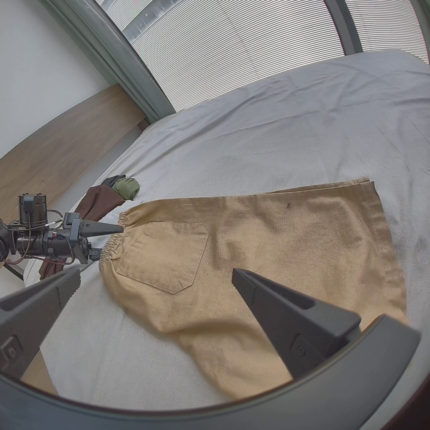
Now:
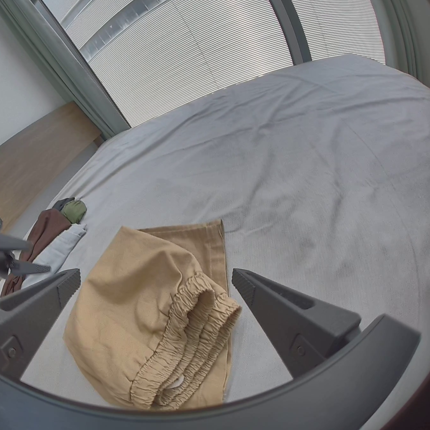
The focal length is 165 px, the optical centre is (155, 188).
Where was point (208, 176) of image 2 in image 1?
[283, 153]
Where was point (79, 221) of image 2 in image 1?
[132, 198]
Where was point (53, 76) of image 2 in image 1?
[98, 59]
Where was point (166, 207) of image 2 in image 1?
[241, 183]
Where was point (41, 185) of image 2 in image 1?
[86, 165]
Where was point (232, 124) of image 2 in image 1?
[298, 107]
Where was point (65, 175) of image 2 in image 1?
[109, 156]
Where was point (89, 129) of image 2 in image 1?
[134, 113]
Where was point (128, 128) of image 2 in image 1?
[174, 112]
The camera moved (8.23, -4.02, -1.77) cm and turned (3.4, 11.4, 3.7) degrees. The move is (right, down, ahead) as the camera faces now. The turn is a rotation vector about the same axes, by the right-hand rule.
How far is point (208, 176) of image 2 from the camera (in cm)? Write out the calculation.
In image 1: (283, 153)
Lens distortion: too large to triangulate
Depth: about 34.8 cm
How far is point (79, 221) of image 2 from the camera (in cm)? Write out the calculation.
In image 1: (132, 198)
Lens distortion: too large to triangulate
Depth: about 52.8 cm
